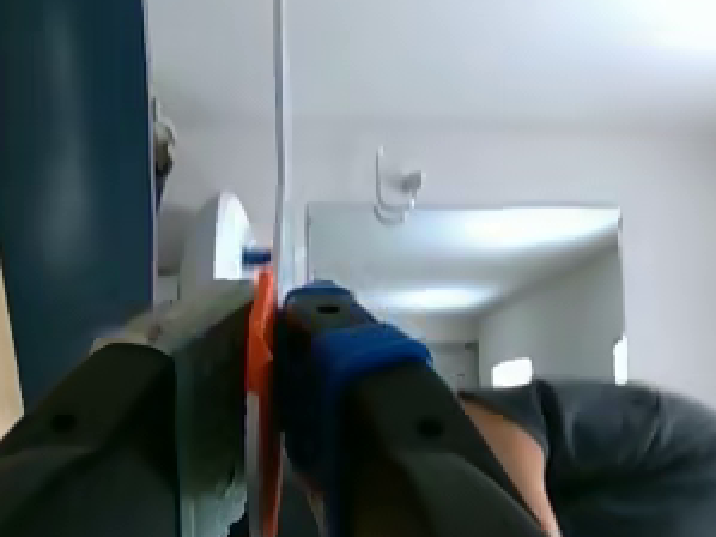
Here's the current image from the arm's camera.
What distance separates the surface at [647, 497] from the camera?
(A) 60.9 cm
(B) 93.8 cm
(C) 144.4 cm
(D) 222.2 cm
(B) 93.8 cm
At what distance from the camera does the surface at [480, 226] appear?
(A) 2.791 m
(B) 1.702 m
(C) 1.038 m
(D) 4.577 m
(A) 2.791 m
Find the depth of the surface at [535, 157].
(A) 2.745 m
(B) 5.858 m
(A) 2.745 m
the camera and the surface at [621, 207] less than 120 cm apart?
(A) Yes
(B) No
(B) No
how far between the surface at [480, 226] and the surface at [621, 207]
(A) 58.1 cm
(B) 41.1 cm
(B) 41.1 cm
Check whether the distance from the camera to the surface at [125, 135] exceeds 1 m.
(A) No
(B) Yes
(A) No
